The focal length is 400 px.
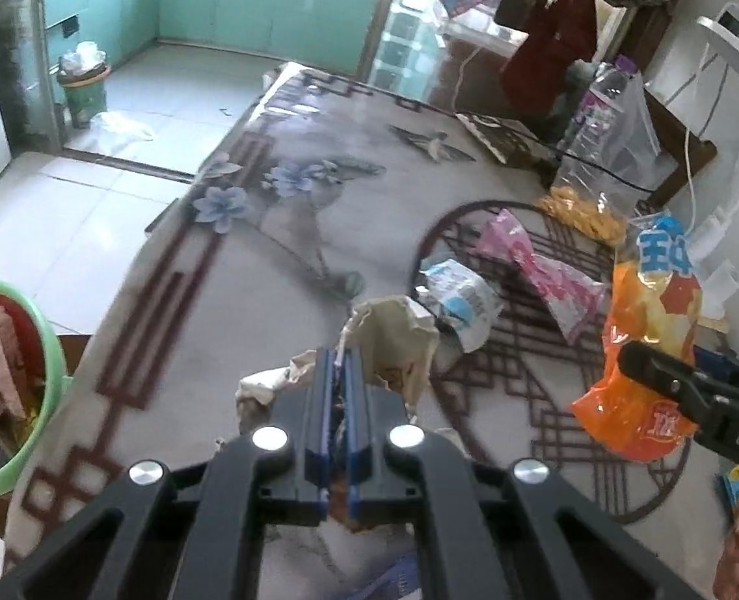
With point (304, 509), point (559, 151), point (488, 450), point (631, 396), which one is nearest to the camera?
point (304, 509)

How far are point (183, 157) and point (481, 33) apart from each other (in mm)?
1243

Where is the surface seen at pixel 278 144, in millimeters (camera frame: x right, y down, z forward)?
(-109, -187, 448)

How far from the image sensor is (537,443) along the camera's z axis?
1.026 feet

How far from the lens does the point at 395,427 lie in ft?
0.28

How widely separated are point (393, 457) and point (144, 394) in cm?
23.4

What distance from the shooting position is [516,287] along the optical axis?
42.0cm

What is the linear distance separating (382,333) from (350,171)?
1.186 ft

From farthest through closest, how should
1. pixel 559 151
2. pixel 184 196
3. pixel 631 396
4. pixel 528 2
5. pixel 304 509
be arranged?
pixel 528 2, pixel 559 151, pixel 184 196, pixel 631 396, pixel 304 509

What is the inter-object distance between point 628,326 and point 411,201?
31.6 centimetres

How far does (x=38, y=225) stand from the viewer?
3.470 feet

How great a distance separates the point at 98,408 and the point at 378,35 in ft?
3.62

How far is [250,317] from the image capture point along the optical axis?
0.31 metres

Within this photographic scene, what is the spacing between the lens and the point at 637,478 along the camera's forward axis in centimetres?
31.5

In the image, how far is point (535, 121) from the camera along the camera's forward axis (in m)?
1.06

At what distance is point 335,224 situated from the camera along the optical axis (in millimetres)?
396

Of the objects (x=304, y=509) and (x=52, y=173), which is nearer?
(x=304, y=509)

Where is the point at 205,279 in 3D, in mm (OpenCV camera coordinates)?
(-137, -16, 314)

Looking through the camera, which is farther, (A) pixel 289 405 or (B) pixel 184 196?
(B) pixel 184 196

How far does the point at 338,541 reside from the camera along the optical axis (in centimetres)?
23.0

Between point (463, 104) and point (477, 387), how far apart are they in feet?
3.21

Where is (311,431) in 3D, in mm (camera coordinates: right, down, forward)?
(-12, 30, 86)

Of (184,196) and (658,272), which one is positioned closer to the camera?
(658,272)
